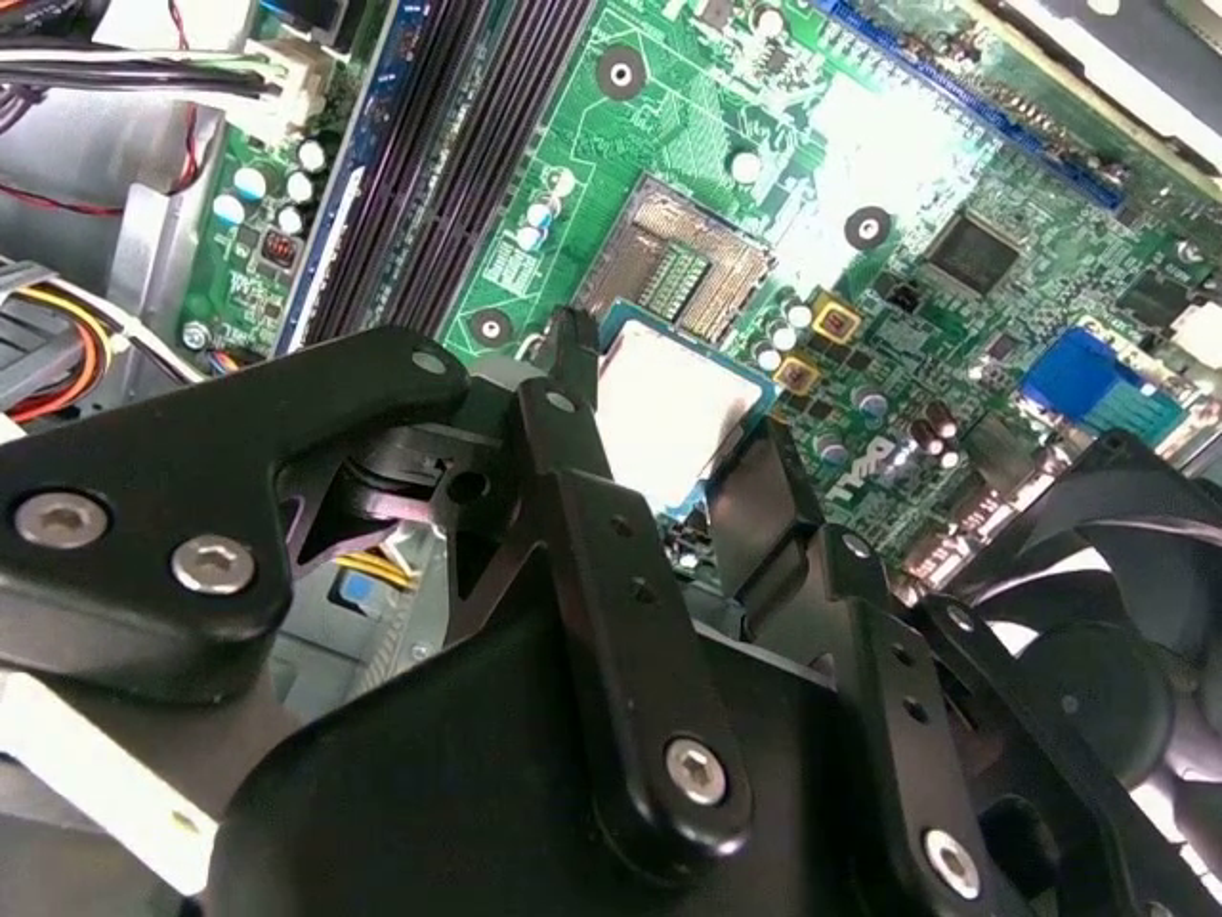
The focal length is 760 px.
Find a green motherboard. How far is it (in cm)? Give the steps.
Pixel: (812, 186)
Edge pixels: (553, 105), (1050, 341)
Size in the image = sqrt((1050 - 553)^2 + (341 - 105)^2) = 550 px
True size ≈ 15.2 cm
Depth = focal length * true size / size in the image = 760 * 15.2 / 550 = 21.0 cm
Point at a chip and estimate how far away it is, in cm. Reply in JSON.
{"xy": [969, 253], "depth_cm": 20.0}
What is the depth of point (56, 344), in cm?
18.8
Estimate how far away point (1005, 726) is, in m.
0.105
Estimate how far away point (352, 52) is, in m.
0.172
